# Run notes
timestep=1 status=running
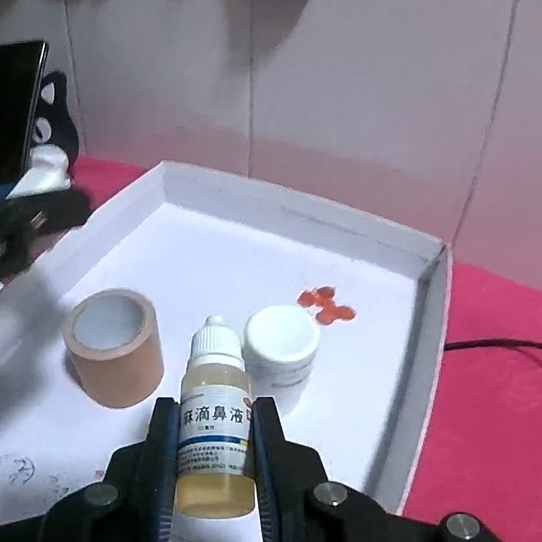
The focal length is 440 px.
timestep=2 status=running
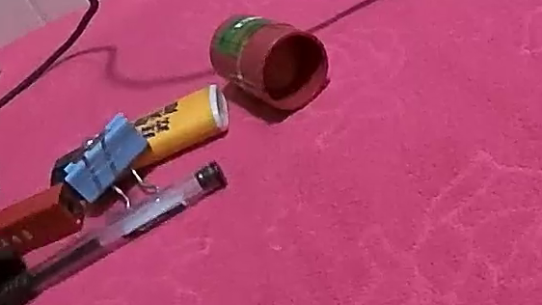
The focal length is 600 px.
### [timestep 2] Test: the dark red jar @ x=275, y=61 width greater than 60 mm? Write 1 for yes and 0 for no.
0

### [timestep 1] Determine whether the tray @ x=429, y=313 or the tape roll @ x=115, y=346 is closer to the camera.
The tape roll.

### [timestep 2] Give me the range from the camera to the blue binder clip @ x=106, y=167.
207 mm.

